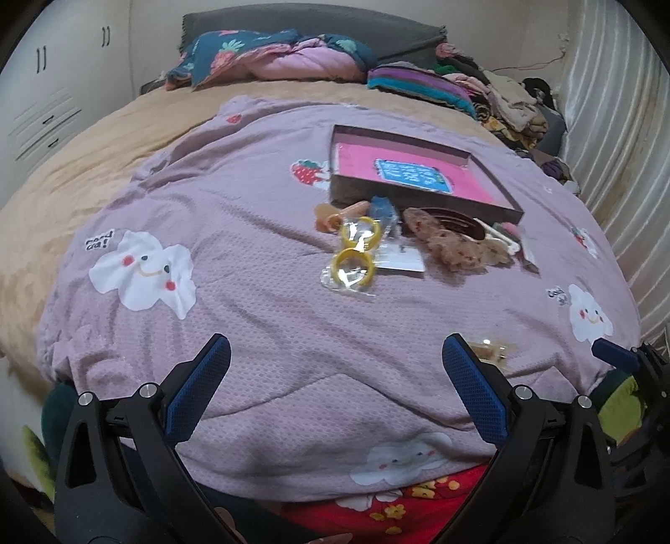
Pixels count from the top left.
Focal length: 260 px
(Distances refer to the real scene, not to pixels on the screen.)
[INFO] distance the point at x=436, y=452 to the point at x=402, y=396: 0.088 m
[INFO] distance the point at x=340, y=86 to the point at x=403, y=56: 1.067 m
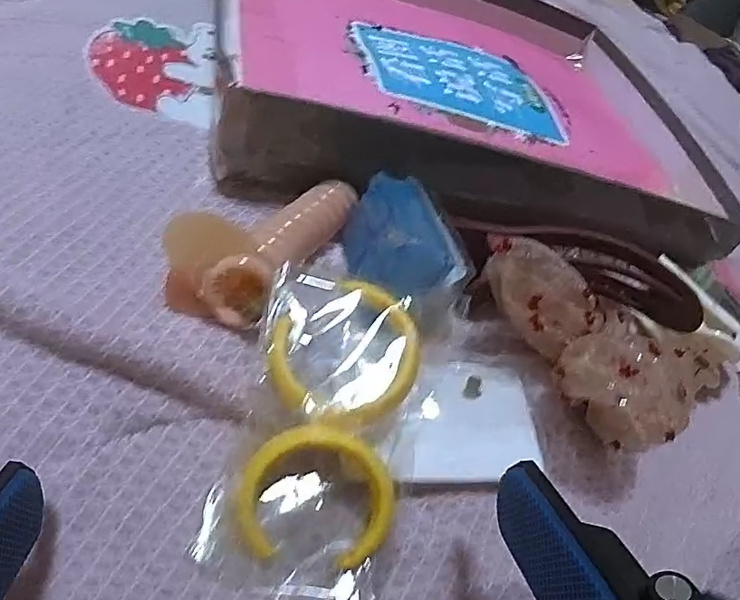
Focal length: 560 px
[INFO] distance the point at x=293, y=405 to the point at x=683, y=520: 0.162 m
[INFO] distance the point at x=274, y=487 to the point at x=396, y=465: 0.033 m
